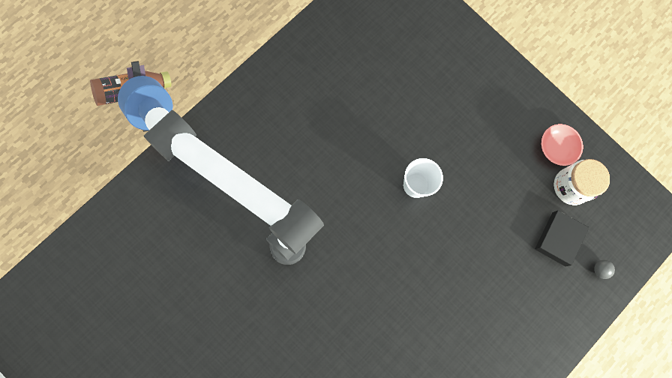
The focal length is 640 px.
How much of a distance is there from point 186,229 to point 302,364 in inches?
14.06

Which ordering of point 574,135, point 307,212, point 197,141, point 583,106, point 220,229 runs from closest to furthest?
1. point 307,212
2. point 197,141
3. point 220,229
4. point 574,135
5. point 583,106

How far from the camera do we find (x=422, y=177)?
4.458ft

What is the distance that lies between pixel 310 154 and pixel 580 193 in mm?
559

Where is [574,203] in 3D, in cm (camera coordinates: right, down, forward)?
(50.5, 3.1, 135.7)

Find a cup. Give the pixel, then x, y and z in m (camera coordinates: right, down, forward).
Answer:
[422,178], at (0.184, -0.023, 1.358)

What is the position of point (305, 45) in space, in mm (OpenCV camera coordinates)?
(-67, -315, 1402)

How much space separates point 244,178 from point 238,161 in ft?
1.269

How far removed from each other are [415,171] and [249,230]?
36.7 centimetres

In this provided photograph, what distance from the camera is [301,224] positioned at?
923 mm

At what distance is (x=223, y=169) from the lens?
963mm

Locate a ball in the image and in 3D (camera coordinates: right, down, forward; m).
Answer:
(604, 269), at (0.553, 0.166, 1.315)

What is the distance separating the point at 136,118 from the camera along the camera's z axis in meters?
1.098

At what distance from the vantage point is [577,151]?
1.387 m

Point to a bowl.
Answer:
(562, 145)

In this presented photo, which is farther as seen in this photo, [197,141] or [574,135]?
[574,135]

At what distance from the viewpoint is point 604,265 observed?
131.7cm

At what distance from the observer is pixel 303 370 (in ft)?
4.146

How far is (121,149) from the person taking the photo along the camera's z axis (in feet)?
7.219

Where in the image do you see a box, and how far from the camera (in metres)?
(562, 238), 1.327 metres

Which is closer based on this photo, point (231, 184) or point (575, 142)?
point (231, 184)
